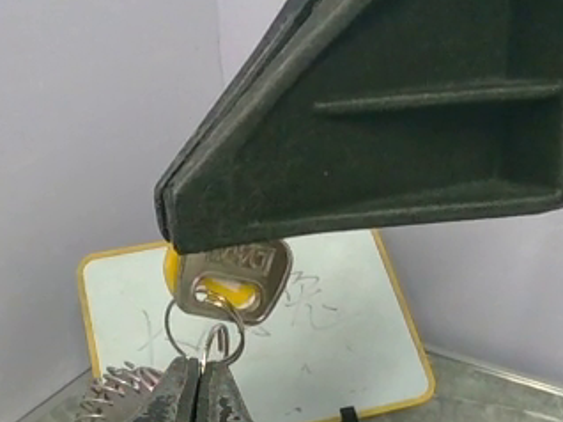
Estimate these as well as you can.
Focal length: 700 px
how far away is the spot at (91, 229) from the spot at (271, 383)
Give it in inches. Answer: 10.0 in
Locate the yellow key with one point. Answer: (231, 288)
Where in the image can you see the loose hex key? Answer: no loose hex key in this image
